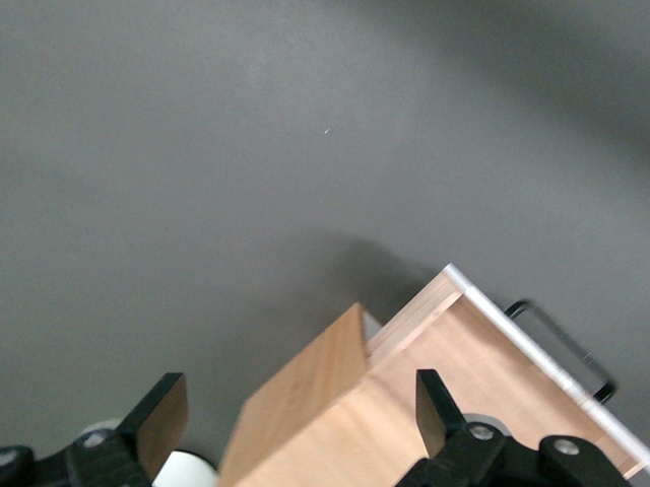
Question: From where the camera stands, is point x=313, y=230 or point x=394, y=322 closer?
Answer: point x=394, y=322

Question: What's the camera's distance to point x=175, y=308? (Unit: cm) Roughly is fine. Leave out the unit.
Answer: 62

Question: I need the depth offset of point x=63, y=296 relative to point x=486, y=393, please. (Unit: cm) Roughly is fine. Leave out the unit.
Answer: 12

